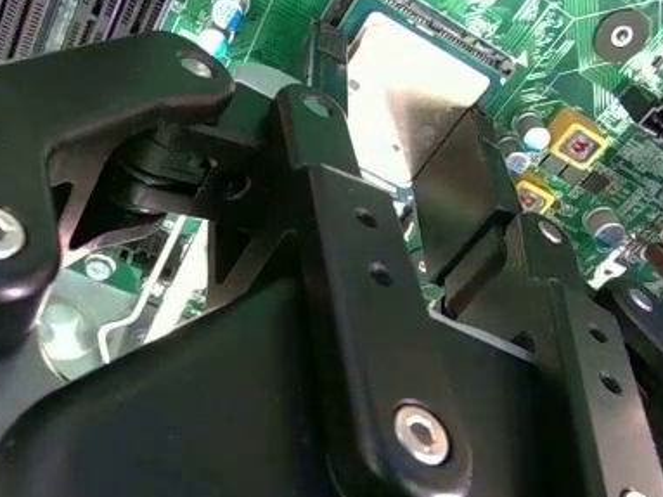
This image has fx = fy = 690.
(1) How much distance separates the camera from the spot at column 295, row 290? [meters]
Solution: 0.085
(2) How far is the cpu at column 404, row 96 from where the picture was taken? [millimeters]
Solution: 152
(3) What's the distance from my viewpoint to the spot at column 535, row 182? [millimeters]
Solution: 165
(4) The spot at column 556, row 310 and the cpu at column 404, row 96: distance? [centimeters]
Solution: 7.0
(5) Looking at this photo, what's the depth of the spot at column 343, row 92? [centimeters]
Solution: 12.6
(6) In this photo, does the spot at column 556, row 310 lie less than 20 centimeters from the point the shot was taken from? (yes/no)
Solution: Yes.
